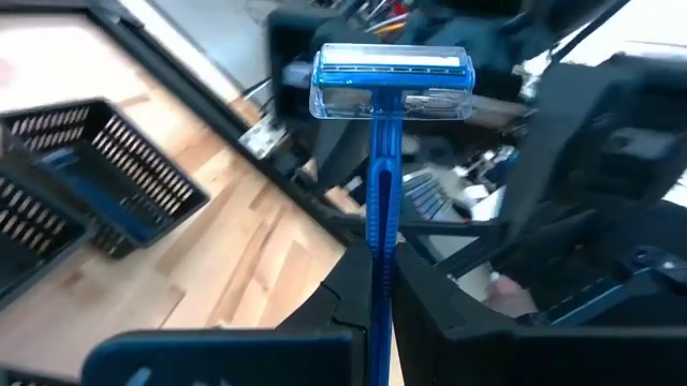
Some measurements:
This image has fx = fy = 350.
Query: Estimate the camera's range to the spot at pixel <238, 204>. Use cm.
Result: Its depth is about 50.8 cm.
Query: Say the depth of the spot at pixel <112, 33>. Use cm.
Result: About 52.4 cm.
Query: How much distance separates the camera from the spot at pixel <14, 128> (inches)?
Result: It's about 11.4 in away.
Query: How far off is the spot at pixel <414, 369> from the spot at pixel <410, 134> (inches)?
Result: I get 5.3 in.
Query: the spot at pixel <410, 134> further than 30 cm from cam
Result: no
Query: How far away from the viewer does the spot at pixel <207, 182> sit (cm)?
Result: The spot at pixel <207, 182> sits about 48.8 cm away.
